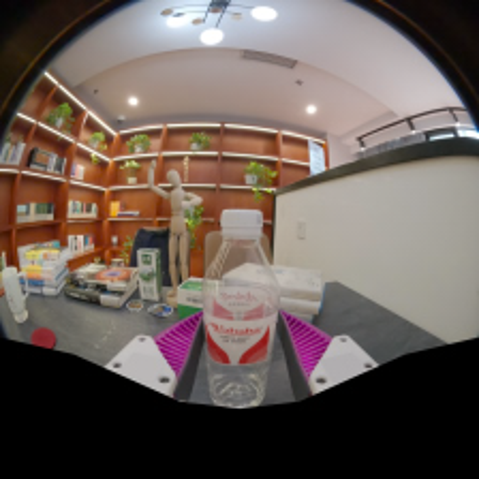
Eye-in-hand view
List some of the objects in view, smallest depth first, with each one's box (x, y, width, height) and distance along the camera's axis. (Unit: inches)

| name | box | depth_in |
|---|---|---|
| white plastic bottle | [203, 210, 77, 198] | 4.8 |
| green and white box | [177, 278, 26, 41] | 13.8 |
| stacked book | [225, 263, 98, 58] | 14.4 |
| wooden mannequin figure | [148, 160, 55, 148] | 16.2 |
| green and white box | [137, 248, 26, 54] | 16.5 |
| green potted plant | [126, 135, 24, 19] | 78.8 |
| green potted plant | [120, 160, 21, 24] | 83.1 |
| green potted plant | [188, 133, 24, 19] | 83.5 |
| wooden bookshelf | [0, 75, 310, 201] | 84.9 |
| green potted plant | [184, 205, 19, 43] | 86.2 |

